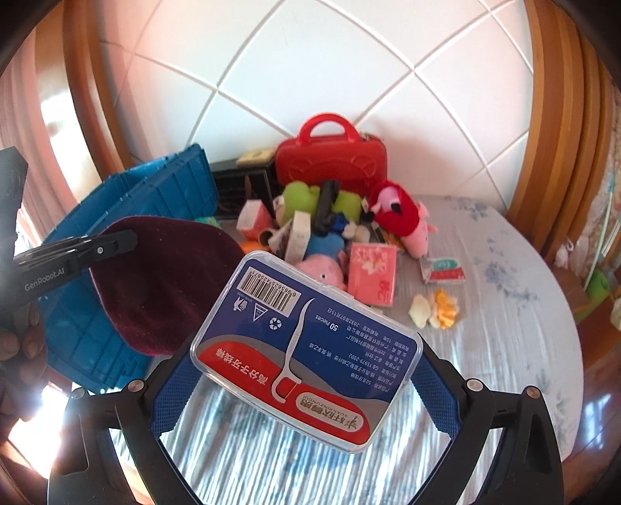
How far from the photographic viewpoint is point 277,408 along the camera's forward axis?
0.077 metres

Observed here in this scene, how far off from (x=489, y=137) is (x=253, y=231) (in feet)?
2.714

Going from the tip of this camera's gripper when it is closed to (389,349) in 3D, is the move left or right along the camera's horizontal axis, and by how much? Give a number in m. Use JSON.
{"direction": "right", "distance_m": 0.032}

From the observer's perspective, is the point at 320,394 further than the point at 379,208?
No

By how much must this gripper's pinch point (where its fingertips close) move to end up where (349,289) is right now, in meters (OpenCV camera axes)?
(0.083, 0.010, 0.322)

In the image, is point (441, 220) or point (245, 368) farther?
point (441, 220)

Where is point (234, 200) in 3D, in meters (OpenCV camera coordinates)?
(-0.224, -0.205, 0.712)

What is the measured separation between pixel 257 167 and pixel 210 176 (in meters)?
0.143

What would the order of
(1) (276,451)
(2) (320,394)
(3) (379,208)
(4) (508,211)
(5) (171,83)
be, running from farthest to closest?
(4) (508,211), (5) (171,83), (3) (379,208), (1) (276,451), (2) (320,394)

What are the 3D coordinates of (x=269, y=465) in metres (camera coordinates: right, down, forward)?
(-0.058, 0.319, 0.280)

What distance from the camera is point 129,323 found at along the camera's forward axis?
18.4 centimetres

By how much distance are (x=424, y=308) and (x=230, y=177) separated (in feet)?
2.029

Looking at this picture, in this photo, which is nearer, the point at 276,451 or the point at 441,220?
the point at 276,451

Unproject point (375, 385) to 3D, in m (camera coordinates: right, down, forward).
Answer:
(0.027, 0.046, 0.080)

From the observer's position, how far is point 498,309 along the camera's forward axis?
1.325ft

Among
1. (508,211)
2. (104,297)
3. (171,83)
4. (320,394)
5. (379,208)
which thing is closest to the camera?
(320,394)

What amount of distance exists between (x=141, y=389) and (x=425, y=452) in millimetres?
403

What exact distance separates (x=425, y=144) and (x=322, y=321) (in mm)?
777

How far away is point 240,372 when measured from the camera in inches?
3.20

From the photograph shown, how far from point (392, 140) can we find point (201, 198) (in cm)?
58.7

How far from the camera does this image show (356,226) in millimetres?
526

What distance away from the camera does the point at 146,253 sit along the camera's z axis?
0.183m

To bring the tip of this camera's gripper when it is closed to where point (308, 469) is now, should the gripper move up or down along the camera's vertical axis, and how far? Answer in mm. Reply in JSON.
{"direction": "down", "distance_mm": 279}

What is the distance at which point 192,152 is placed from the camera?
0.487 meters

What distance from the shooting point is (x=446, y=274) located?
0.478 metres

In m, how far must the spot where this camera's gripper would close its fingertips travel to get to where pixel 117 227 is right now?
0.180

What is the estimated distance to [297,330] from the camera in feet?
0.286
